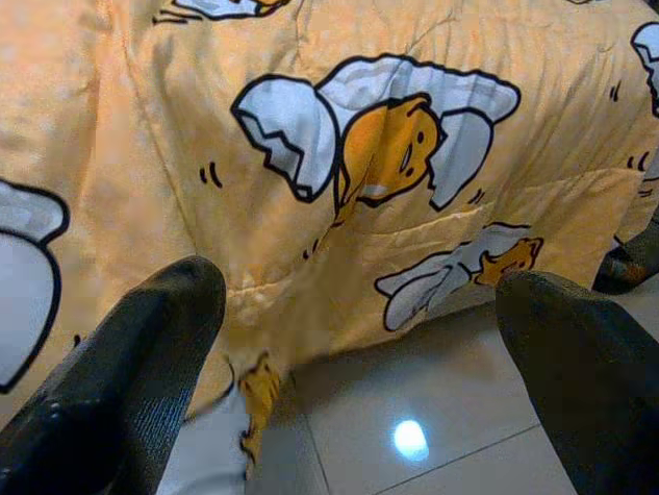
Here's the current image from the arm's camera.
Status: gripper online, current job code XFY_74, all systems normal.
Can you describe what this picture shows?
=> A gripper's two dark fingers are open in front of a yellow-orange quilted blanket with cartoon prints, hanging above a shiny tiled floor.
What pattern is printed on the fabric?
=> Cartoon egg characters with cracked shells
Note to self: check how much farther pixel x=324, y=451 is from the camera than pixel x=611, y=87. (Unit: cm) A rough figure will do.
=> 22 cm
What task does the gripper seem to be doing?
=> It seems to be reaching to grasp or adjust a hanging quilted blanket.
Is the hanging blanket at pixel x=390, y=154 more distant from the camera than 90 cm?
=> No
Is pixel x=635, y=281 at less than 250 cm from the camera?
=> Yes
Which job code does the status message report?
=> The reported job code is XFY_74.
